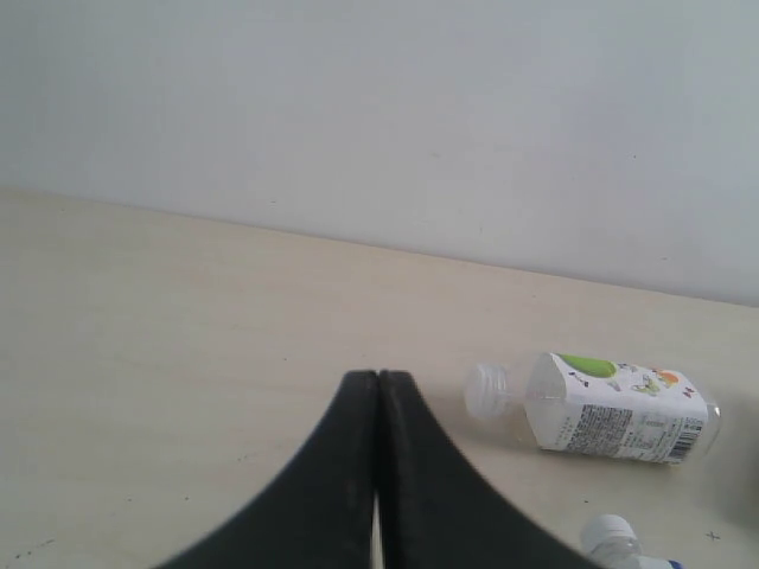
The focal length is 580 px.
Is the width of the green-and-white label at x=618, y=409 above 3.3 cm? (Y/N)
Y
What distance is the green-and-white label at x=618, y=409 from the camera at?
16.3 in
